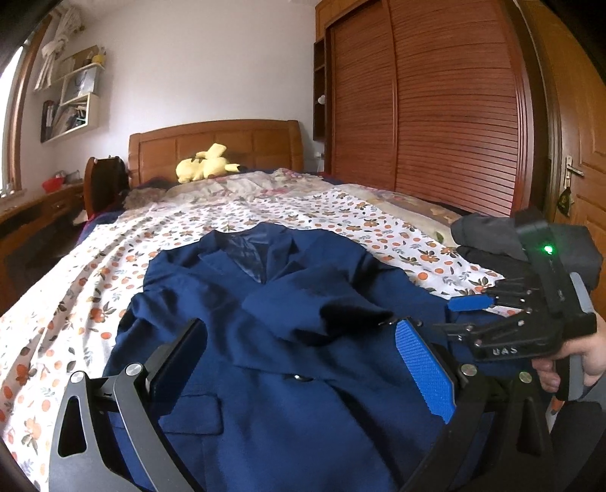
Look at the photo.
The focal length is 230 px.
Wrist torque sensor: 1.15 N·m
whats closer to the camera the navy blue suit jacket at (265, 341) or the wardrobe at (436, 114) The navy blue suit jacket.
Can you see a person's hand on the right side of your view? Yes, there is one.
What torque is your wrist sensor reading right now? My wrist torque sensor reads 1.15 N·m.
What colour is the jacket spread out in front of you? Navy blue
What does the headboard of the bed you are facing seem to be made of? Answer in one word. Wood
